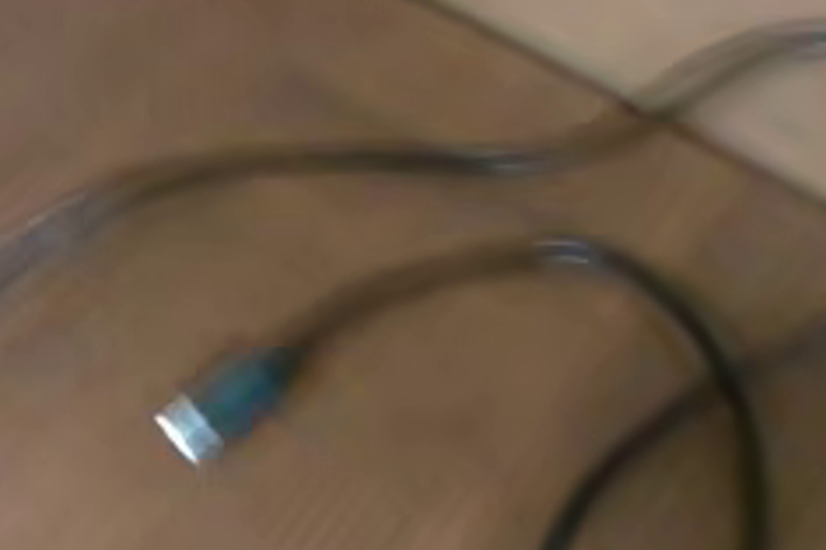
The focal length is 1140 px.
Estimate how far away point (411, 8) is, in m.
0.264
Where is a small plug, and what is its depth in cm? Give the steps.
Pixel: (218, 411)
Endpoints: (175, 443), (293, 355)
Apparent size = sqrt((293 - 175)^2 + (443 - 355)^2) = 147 px
Physical size ≈ 2.8 cm
Distance = focal length * physical size / apparent size = 1140 * 2.8 / 147 = 21.7 cm
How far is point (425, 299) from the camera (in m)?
0.232
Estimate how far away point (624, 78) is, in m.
0.248
